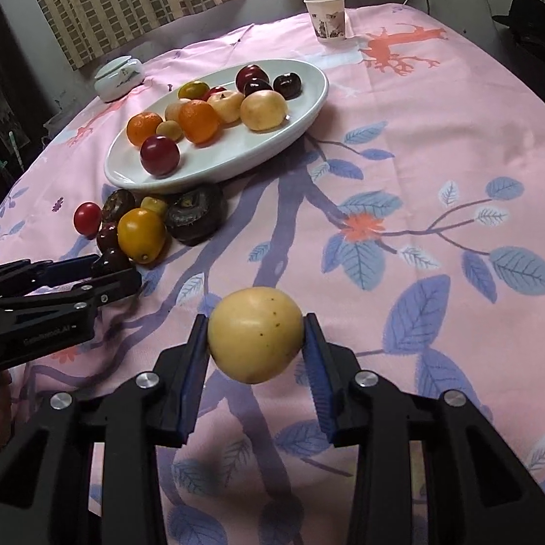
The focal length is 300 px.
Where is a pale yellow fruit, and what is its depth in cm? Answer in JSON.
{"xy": [255, 328], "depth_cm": 10.2}
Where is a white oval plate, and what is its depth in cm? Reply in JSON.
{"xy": [230, 161], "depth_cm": 21.1}
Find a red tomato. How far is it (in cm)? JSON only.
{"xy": [88, 212], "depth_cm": 26.1}
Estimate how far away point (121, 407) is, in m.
0.062
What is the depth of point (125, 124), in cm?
43.3
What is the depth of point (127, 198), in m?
0.248
